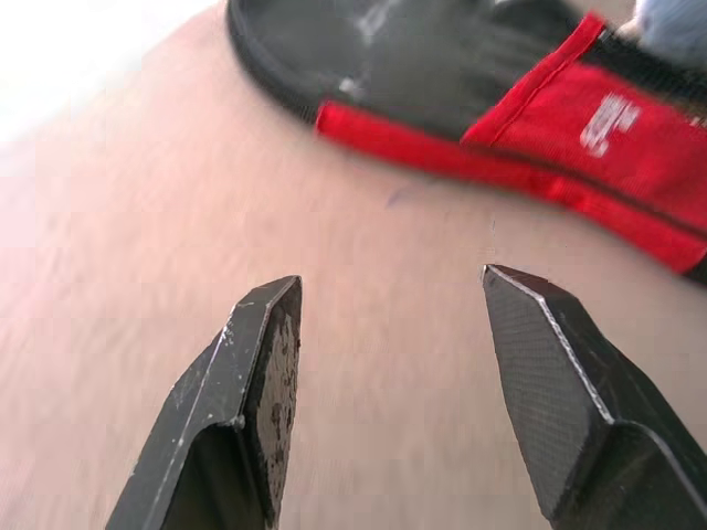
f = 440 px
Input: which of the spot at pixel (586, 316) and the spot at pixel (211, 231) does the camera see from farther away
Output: the spot at pixel (211, 231)
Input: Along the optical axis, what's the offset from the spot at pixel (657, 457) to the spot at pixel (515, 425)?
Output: roughly 3.0 centimetres
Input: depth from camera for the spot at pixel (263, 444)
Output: roughly 6.5 centimetres
